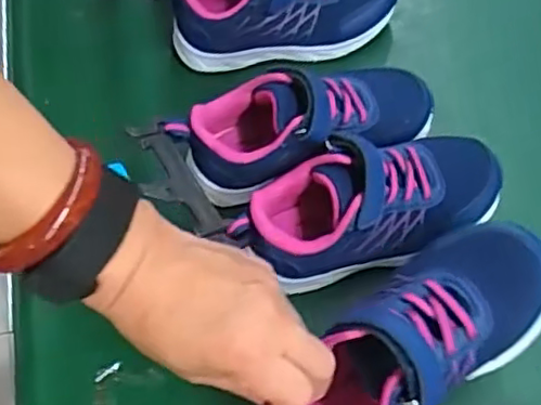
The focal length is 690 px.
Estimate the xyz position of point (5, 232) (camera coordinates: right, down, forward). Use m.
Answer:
(-0.113, 0.013, 0.296)

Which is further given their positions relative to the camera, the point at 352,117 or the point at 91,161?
the point at 352,117

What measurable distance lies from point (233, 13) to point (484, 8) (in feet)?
0.69

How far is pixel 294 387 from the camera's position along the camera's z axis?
32.2cm

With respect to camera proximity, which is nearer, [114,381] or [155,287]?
[155,287]

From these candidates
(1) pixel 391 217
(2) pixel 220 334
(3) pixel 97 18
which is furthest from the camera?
(3) pixel 97 18

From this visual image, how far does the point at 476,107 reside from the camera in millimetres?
518

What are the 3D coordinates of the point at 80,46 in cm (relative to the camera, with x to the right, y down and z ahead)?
(-16.4, -13.5, 59.7)

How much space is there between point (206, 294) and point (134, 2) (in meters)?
0.32

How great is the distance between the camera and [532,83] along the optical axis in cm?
52.6

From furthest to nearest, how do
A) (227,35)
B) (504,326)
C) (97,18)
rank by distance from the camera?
(97,18), (227,35), (504,326)

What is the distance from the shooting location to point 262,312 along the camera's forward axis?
1.049ft

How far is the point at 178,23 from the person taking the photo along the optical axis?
51.7 cm

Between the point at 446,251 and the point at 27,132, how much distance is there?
219 millimetres

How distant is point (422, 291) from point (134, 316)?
14.7cm

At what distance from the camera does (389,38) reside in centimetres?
54.1

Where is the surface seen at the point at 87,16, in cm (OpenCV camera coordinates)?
(-15.5, -15.7, 58.5)

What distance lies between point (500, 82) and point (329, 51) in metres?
0.13

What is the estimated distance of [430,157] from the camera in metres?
0.44

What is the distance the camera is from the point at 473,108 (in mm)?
517

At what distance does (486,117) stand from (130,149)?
0.871 ft

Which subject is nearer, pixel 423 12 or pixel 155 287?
pixel 155 287

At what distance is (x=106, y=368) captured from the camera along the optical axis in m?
0.43
